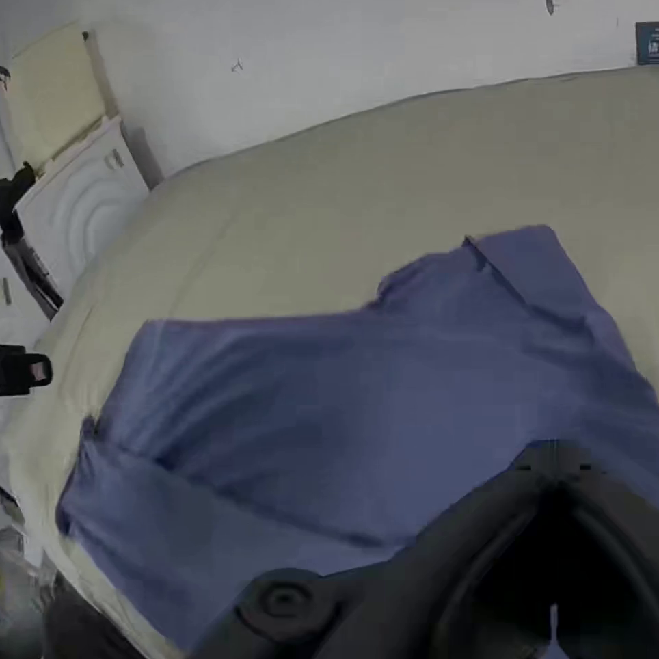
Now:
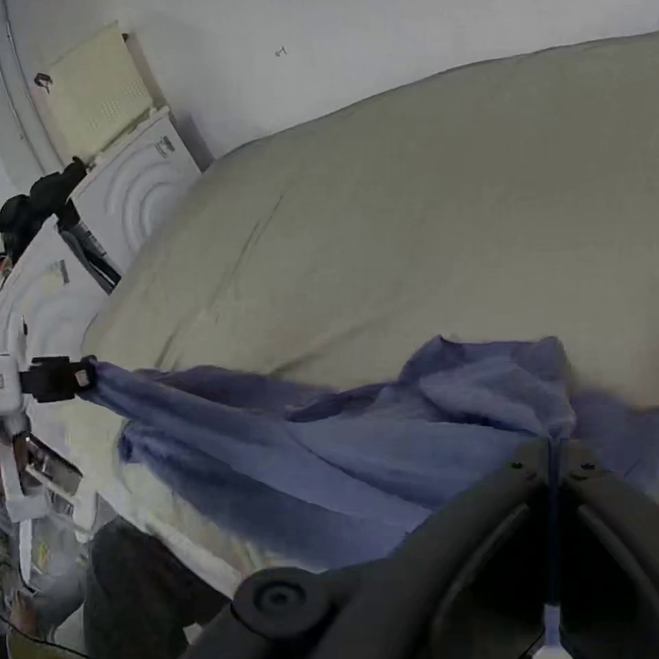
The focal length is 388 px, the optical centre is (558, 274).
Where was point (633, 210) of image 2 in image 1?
[621, 283]
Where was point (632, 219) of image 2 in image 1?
[621, 295]
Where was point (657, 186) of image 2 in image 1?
[647, 253]
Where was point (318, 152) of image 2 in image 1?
[264, 182]
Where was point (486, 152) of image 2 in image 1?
[447, 198]
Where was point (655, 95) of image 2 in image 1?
[635, 140]
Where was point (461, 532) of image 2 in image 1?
on the gripper
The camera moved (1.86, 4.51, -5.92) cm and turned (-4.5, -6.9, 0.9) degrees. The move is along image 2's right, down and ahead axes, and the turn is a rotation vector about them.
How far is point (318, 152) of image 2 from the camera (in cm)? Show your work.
In image 1: (264, 182)
Lens distortion: too large to triangulate
Estimated depth: about 74.3 cm
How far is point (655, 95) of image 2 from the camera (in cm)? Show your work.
In image 1: (635, 140)
Lens distortion: too large to triangulate
Estimated depth: about 56.3 cm
